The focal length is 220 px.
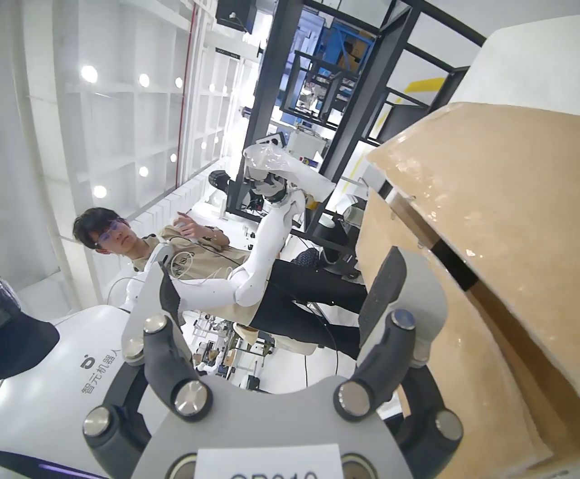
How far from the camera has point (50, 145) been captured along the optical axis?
2471 millimetres

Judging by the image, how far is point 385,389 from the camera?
0.206 ft

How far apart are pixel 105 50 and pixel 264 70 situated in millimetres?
3989

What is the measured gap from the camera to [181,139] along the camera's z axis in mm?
5017

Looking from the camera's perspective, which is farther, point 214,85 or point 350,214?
point 214,85

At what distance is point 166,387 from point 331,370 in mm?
1895

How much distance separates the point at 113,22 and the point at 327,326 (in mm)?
4690

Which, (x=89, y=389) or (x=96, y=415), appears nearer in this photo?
(x=96, y=415)

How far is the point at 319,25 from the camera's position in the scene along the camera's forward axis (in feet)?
8.187

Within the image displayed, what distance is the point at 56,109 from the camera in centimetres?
232.5

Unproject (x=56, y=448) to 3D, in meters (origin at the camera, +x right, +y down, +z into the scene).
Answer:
(-0.307, 0.269, 0.269)

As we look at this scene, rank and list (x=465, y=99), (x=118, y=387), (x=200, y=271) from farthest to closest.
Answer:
(x=200, y=271), (x=465, y=99), (x=118, y=387)

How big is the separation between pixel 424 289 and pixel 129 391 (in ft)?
0.359

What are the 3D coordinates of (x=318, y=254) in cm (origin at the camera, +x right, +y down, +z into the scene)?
(27.2, 7.3, 173.9)

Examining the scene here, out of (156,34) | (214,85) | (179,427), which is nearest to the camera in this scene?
(179,427)

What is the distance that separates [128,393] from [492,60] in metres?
0.720

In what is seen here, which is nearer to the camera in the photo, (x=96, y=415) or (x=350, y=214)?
(x=96, y=415)

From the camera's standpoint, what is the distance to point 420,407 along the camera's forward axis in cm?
7.3

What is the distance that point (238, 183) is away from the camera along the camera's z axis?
84.1 cm

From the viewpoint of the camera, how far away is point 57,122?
238.1cm

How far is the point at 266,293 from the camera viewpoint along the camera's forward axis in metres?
0.956

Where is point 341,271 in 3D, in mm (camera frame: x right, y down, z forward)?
(448, 200, 1714)
